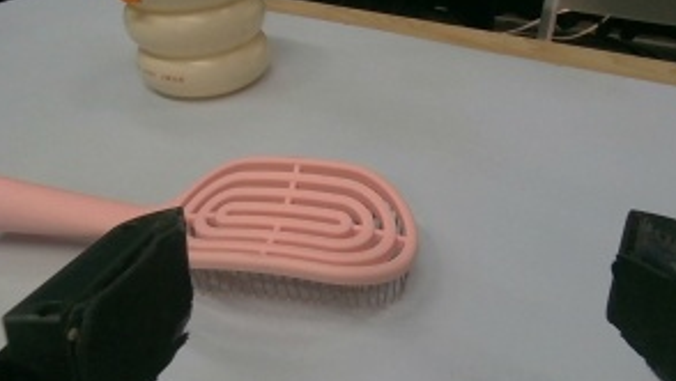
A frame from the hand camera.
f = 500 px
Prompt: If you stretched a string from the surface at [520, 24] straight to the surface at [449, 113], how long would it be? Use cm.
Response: Somewhere around 164.9 centimetres.

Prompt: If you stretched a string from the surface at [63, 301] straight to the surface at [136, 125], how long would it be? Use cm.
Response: Somewhere around 31.5 centimetres.

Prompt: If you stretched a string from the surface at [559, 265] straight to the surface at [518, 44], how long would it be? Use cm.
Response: Somewhere around 31.6 centimetres.

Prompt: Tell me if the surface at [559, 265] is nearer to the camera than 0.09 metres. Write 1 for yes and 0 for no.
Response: 0

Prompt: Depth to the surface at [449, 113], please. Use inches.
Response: I'd estimate 13.8 inches.

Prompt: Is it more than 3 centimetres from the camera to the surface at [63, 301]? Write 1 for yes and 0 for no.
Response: 1

